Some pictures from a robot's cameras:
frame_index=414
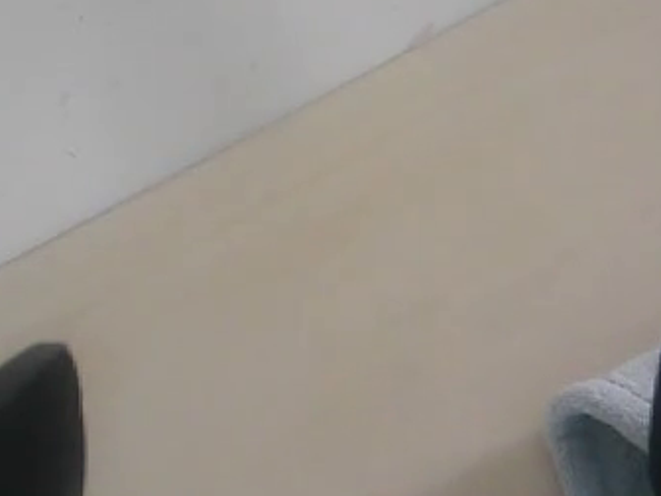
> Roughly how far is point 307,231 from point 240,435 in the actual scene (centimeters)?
12.3 centimetres
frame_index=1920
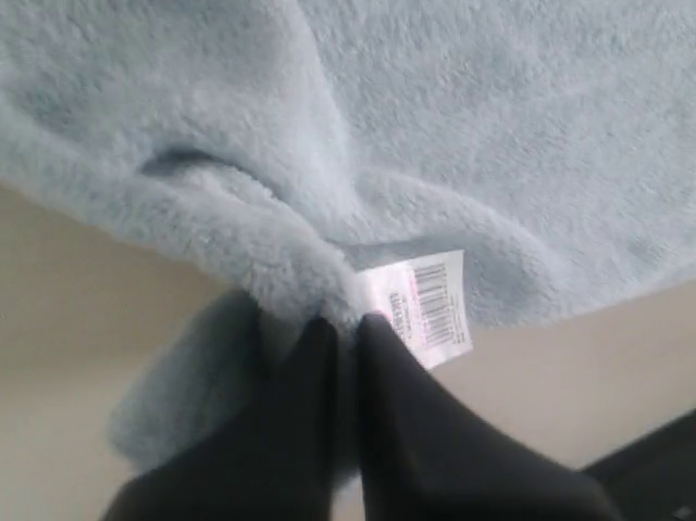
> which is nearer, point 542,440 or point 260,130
Point 260,130
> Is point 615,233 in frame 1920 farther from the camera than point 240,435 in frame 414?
No
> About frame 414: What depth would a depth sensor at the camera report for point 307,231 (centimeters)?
53.1 centimetres
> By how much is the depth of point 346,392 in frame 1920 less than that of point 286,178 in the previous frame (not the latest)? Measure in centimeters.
44.3 centimetres
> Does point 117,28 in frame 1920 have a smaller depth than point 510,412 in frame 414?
Yes
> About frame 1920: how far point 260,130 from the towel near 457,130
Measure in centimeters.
9.5 centimetres
